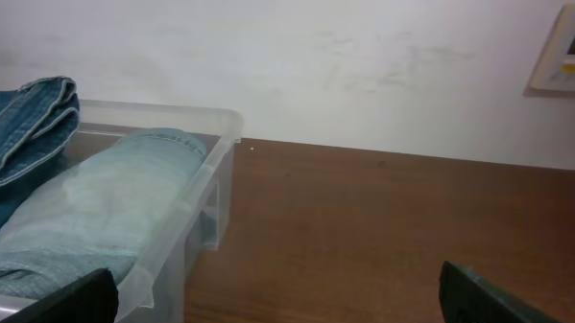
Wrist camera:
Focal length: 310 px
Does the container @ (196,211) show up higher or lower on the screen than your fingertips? higher
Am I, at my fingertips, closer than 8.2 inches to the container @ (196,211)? yes
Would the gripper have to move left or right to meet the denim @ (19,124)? left
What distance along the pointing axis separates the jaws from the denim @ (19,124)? 8.3 inches
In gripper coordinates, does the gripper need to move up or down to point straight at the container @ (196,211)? down
